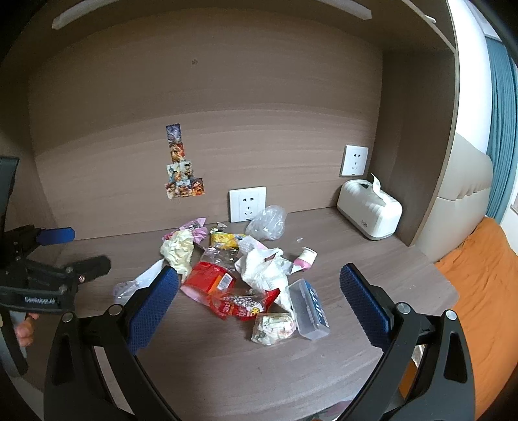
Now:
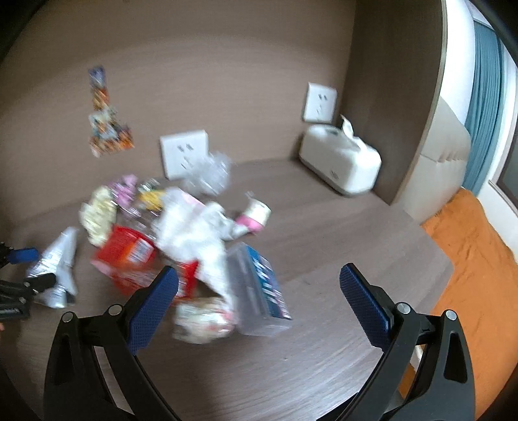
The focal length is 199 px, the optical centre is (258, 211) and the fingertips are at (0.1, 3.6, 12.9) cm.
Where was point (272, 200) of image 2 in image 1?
[316, 245]
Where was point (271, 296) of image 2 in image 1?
[319, 312]
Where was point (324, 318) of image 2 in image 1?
[351, 330]
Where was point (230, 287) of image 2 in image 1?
[293, 306]
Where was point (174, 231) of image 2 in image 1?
[254, 269]
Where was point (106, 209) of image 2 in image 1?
[190, 247]
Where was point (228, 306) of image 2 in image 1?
[292, 318]
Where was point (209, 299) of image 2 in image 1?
[280, 314]
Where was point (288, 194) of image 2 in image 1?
[328, 240]
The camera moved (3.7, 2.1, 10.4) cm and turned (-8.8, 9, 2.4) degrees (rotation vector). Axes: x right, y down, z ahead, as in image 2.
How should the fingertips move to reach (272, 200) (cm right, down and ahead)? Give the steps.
Same point in image 1: (316, 245)
Lens distortion: too large to triangulate
Depth by eye ≈ 33.9 cm
Right of the camera ≈ 2.3 cm
Down from the camera ≈ -2.0 cm
From the fingertips = (right, down, depth) - fingertips = (2.3, -2.0, 33.9) - (0.1, 3.6, 12.9) = (2.2, -5.6, 21.0) cm
Would the fingertips close on that exact spot? no
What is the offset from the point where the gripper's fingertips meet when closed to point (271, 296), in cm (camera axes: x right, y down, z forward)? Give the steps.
Same point in image 1: (319, 312)
Lens distortion: too large to triangulate
Depth by eye ≈ 16.9 cm
Right of the camera ≈ 1.2 cm
Down from the camera ≈ 7.7 cm
From the fingertips = (right, down, depth) - fingertips = (1.2, 7.7, 16.9) - (0.1, 3.6, 12.9) = (1.1, 4.1, 4.0) cm
Would the fingertips close on that exact spot? no
